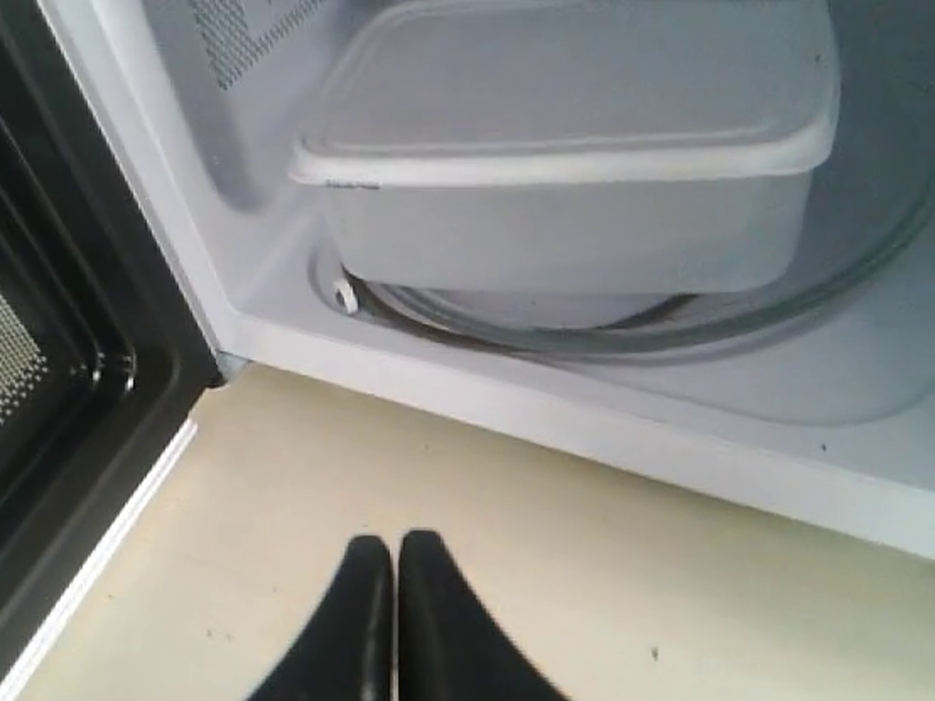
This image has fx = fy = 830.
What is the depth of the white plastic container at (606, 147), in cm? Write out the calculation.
True span ~ 19.2 cm
Edge pixels: (297, 146), (831, 146)
Span in pixels = 831 - 297 = 534 px
Distance from the camera = focal length * true span / span in pixels = 830 * 19.2 / 534 = 29.8 cm
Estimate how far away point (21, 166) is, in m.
0.297
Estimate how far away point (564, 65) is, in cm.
34.0
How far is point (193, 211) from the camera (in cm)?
32.8
